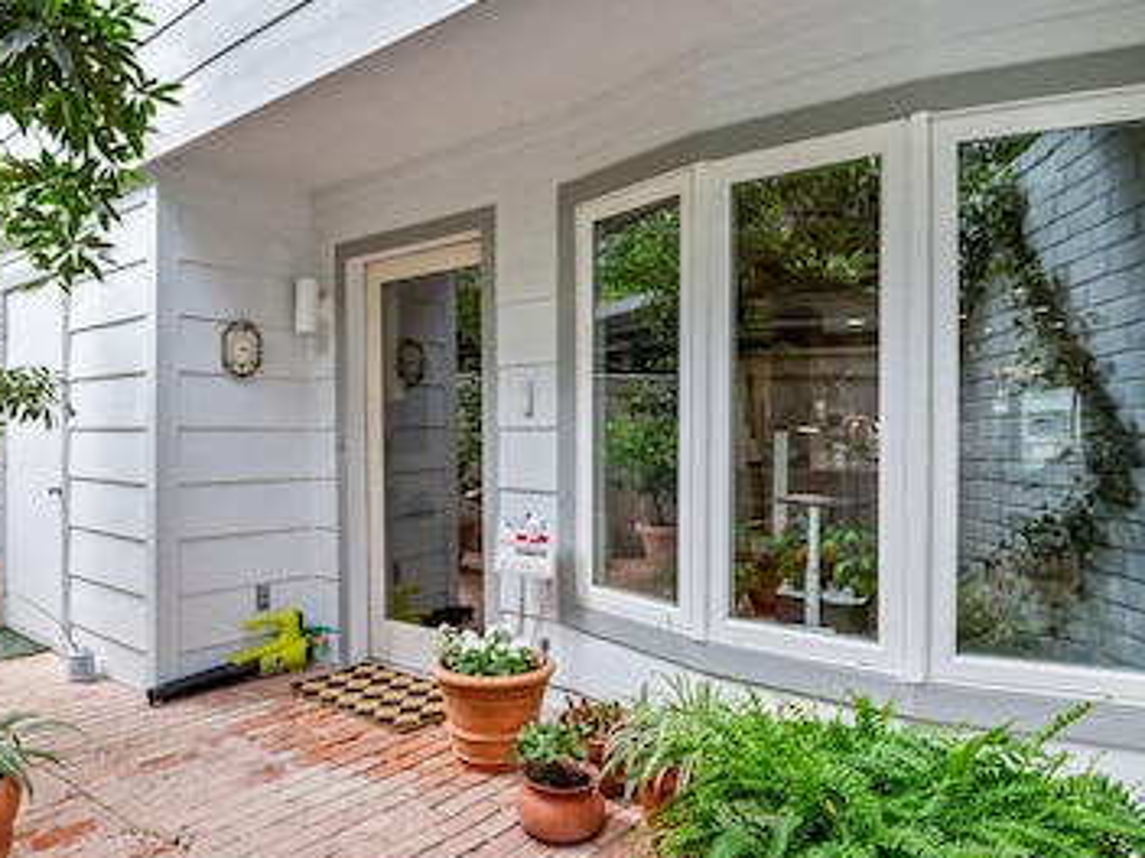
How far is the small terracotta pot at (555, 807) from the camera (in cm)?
238.5
